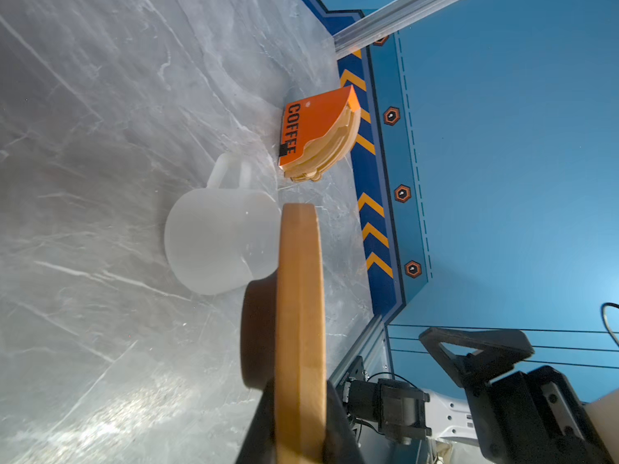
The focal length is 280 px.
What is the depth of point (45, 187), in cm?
19.1
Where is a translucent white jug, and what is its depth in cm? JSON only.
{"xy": [222, 224], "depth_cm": 23.3}
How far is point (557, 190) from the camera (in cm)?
59.8
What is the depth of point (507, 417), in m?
0.211
